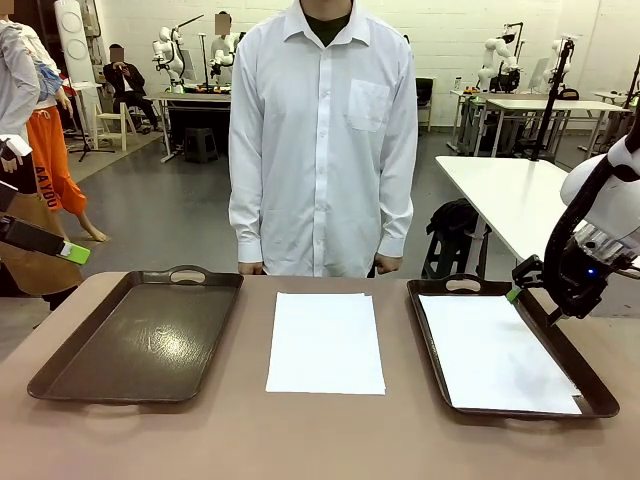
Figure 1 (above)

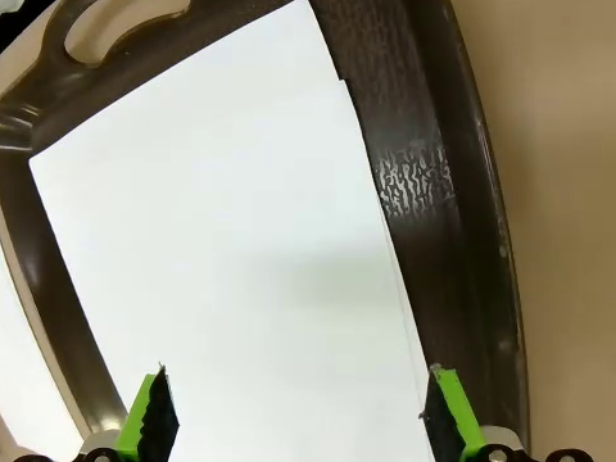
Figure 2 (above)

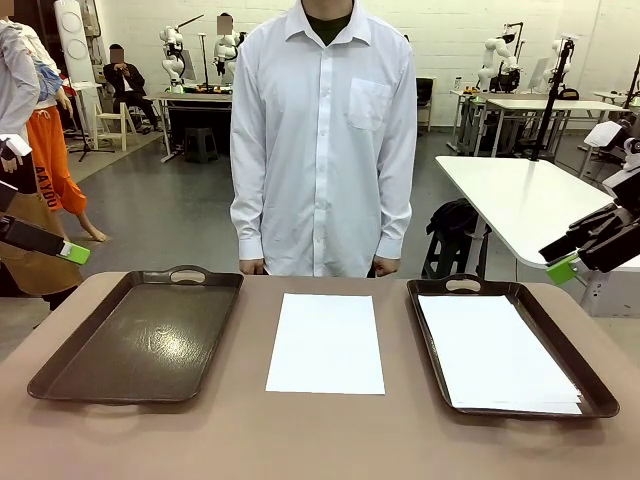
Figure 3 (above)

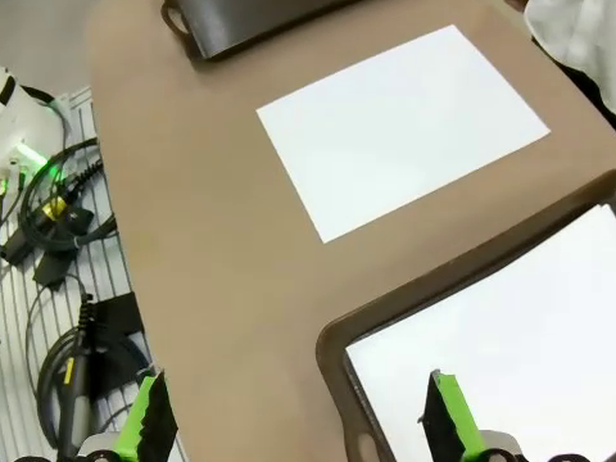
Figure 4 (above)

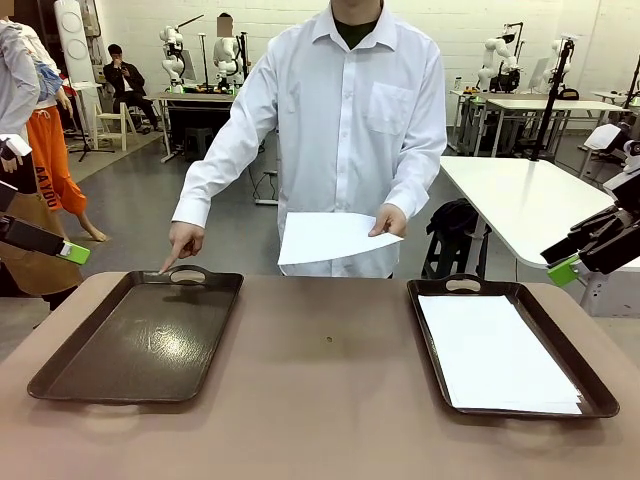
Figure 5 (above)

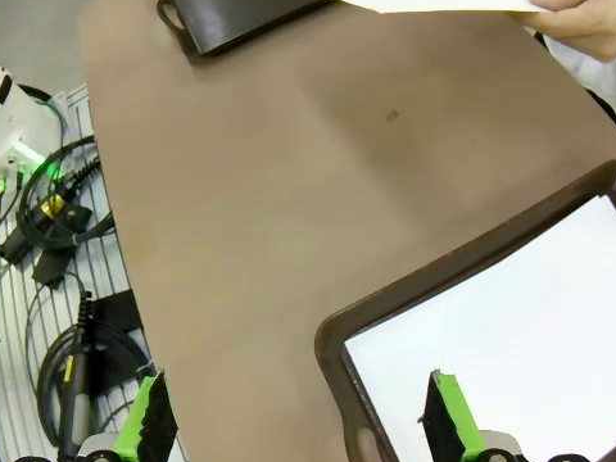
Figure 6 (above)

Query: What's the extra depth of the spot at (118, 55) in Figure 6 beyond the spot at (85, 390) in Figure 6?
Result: Roughly 109 millimetres.
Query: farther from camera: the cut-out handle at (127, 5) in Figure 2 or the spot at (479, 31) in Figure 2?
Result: The cut-out handle at (127, 5) in Figure 2 is further.
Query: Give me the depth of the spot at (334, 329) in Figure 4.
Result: Roughly 421 millimetres from the viewpoint.
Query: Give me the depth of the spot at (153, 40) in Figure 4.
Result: Somewhere near 688 millimetres.
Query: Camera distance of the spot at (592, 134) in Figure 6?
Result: Around 463 millimetres.
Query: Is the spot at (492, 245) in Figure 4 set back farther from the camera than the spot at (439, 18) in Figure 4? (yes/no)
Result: no
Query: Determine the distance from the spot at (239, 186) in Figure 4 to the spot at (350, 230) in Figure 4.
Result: About 144 millimetres.
